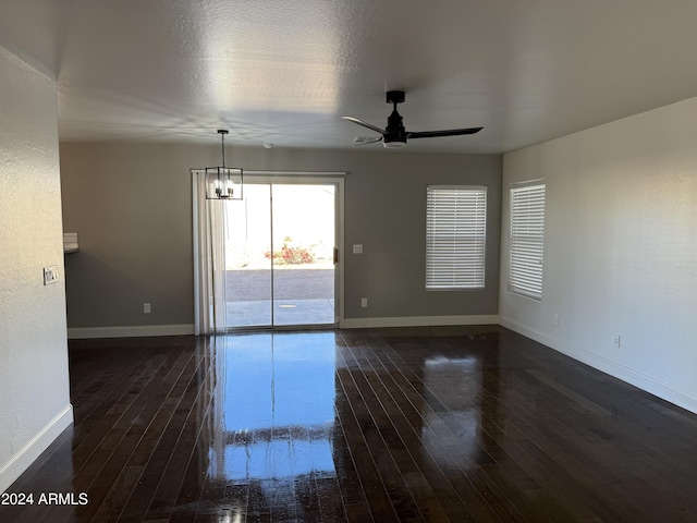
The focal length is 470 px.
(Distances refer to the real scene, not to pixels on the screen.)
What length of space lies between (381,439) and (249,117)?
2.94 meters

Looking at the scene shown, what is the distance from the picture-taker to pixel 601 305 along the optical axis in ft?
15.3

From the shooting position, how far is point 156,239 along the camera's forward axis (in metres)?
5.97

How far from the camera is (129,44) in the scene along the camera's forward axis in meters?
2.55

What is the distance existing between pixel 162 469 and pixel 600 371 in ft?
13.2

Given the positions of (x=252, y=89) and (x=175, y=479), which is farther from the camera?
(x=252, y=89)

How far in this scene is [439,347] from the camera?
554 centimetres

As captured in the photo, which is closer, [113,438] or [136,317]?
[113,438]

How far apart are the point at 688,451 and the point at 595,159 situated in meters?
2.83

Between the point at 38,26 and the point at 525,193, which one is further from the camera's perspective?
the point at 525,193

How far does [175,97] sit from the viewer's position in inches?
142

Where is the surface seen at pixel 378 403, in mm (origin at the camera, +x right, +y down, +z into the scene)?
(241, 1146, 3814)

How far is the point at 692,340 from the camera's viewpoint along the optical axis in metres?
3.69

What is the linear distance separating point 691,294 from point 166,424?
4.10m

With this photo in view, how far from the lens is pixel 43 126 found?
304 centimetres

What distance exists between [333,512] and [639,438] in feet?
7.25

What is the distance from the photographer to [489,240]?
6766mm

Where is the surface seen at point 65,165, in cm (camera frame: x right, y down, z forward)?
(-341, -116, 571)

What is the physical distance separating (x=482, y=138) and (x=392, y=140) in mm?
2263

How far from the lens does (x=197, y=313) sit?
6.07 meters

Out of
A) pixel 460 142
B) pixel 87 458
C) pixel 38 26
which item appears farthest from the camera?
pixel 460 142

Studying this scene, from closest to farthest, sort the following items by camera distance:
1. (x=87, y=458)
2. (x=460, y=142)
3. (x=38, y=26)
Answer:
1. (x=38, y=26)
2. (x=87, y=458)
3. (x=460, y=142)

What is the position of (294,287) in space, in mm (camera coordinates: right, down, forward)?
(-938, 445, 8234)
